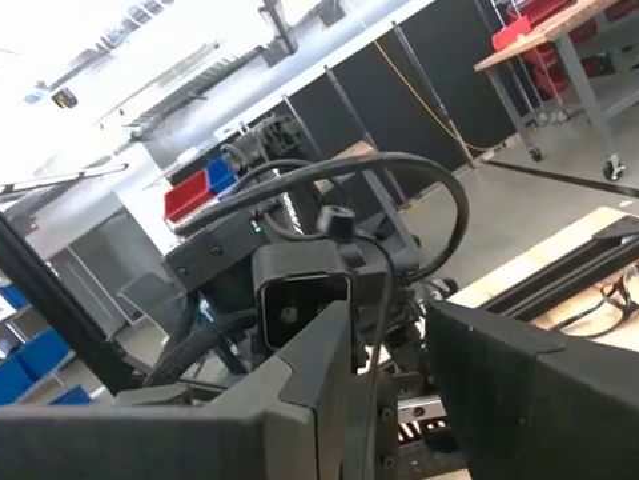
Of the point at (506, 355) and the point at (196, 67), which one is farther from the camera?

The point at (196, 67) is deeper.

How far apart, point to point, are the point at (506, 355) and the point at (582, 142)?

My estimate is 3.97 metres.

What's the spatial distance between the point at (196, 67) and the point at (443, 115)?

2.65 metres or so.

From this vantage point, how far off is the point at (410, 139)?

4.51 metres from the camera.

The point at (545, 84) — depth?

Estimated at 3.92 metres.

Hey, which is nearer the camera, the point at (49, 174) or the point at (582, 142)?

The point at (582, 142) is closer.

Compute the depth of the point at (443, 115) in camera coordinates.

4.41 metres, roughly.

